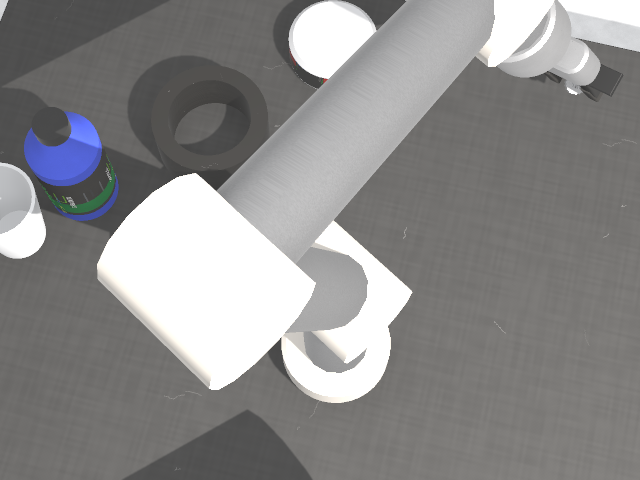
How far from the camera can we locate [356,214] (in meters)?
1.038

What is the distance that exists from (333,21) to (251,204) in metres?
0.556

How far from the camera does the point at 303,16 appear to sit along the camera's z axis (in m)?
1.067

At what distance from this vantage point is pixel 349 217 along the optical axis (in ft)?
3.401

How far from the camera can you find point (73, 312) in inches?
39.59

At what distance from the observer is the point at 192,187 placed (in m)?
0.532

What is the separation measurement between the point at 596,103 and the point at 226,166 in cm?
36.5

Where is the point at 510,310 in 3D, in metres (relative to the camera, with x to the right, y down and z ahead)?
(0.172, 0.064, 1.008)

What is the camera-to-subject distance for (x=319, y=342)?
0.869m

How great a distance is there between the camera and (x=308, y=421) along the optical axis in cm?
97.4

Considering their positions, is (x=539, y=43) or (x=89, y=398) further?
(x=89, y=398)

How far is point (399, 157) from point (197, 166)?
194 millimetres

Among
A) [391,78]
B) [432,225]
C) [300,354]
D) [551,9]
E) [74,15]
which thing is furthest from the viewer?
[74,15]

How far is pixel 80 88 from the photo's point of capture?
1.080 metres

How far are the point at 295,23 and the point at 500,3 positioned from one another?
0.395 m

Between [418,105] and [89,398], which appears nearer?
[418,105]

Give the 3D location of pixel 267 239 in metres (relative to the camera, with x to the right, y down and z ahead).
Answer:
(-0.025, 0.000, 0.534)
